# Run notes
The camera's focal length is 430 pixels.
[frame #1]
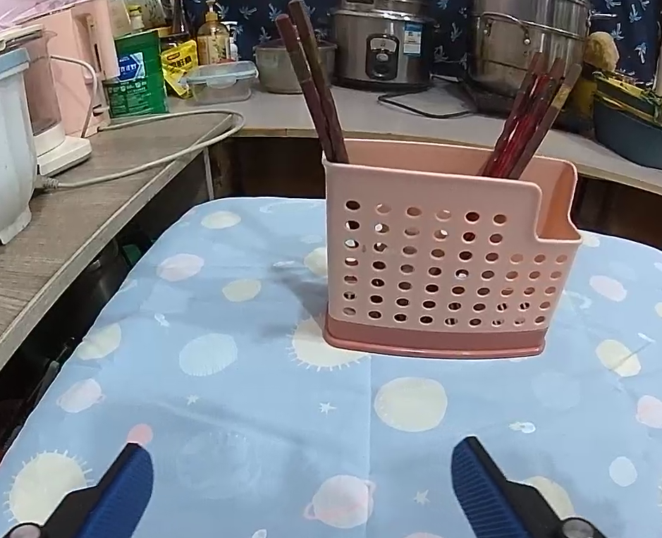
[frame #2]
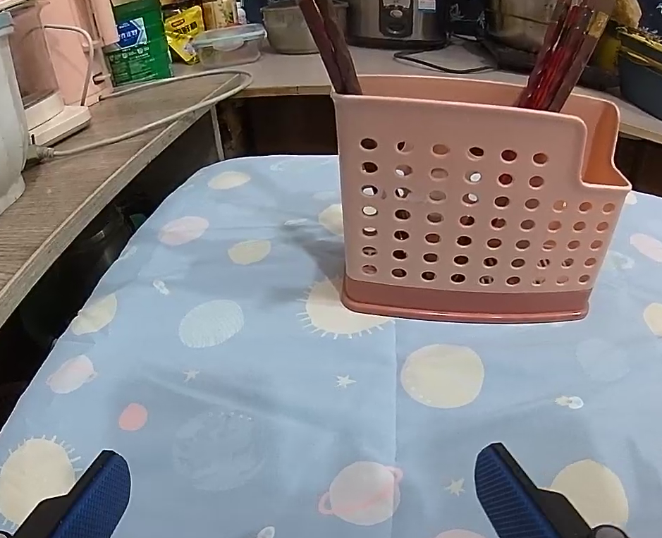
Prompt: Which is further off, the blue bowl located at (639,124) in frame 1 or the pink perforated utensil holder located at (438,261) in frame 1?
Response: blue bowl

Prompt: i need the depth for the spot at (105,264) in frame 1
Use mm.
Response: 558

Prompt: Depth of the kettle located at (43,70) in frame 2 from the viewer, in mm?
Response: 479

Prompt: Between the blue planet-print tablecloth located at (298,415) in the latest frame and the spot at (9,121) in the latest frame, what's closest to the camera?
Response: blue planet-print tablecloth located at (298,415) in the latest frame

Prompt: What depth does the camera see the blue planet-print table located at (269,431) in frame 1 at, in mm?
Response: 266

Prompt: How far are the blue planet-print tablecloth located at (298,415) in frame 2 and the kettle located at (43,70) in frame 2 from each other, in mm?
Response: 599

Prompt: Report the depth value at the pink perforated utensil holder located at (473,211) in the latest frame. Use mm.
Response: 237

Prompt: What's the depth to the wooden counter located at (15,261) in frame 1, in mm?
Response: 324

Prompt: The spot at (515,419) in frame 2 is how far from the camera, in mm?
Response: 219

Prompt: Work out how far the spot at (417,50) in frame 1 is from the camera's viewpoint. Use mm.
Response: 888

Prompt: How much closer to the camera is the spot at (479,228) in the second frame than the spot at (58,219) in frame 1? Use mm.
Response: 145

